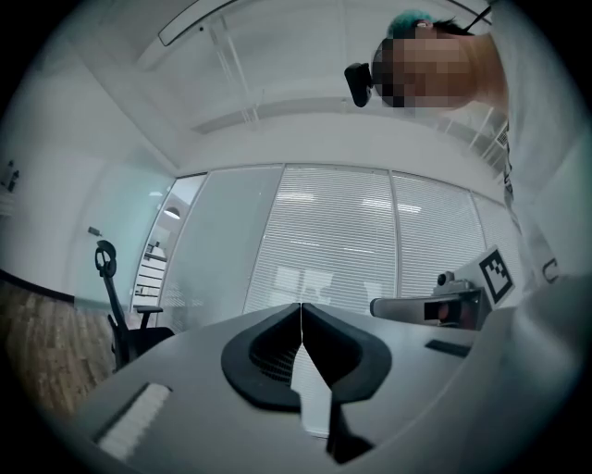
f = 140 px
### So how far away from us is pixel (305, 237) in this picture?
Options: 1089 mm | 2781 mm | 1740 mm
1089 mm

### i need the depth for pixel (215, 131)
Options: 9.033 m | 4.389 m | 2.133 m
2.133 m

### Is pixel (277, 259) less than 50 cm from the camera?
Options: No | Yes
No

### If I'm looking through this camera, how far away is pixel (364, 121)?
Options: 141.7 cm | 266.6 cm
141.7 cm

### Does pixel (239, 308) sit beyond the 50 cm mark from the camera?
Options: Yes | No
Yes

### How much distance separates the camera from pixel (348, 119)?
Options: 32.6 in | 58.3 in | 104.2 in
58.3 in

